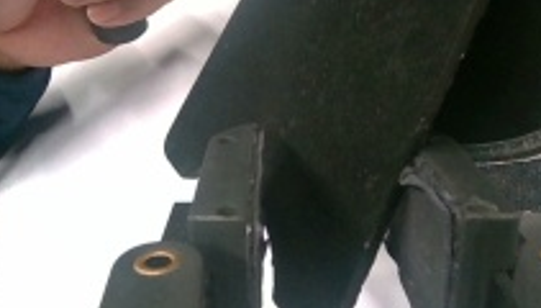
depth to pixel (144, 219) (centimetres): 20.7
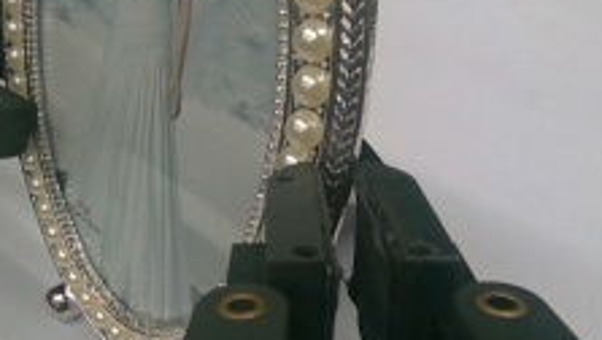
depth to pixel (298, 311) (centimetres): 7.4
